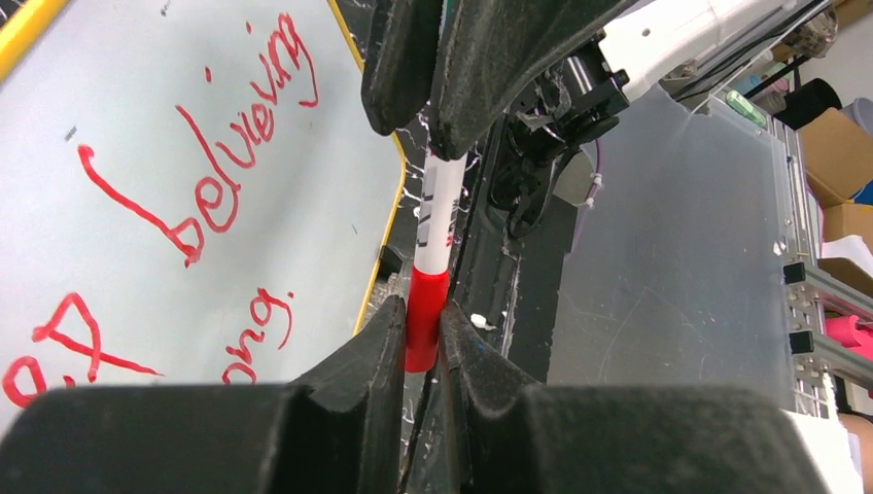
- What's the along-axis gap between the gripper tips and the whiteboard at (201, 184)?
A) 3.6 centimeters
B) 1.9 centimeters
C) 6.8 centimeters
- C) 6.8 centimeters
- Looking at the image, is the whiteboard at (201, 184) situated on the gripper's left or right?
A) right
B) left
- B) left
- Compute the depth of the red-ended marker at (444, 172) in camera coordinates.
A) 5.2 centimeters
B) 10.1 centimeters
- B) 10.1 centimeters
